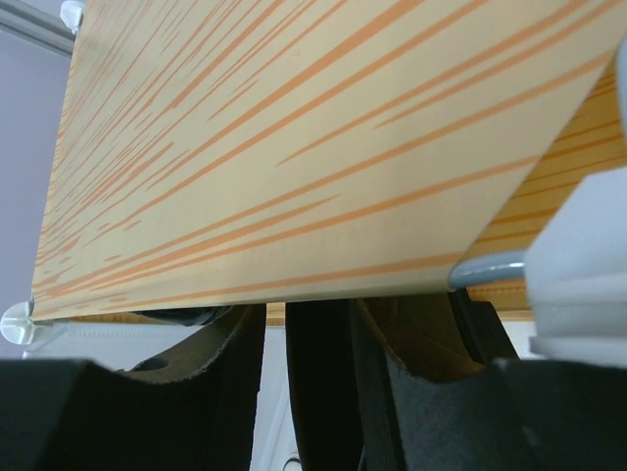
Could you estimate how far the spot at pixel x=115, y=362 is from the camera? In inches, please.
About 14 inches

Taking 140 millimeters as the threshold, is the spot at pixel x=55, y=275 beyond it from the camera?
Yes

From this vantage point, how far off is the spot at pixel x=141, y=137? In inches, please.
About 7 inches

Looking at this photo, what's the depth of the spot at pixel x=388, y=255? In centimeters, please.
About 6 centimeters

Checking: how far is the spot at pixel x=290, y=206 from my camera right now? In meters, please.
About 0.09 meters

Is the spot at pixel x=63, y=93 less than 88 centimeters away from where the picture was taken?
Yes

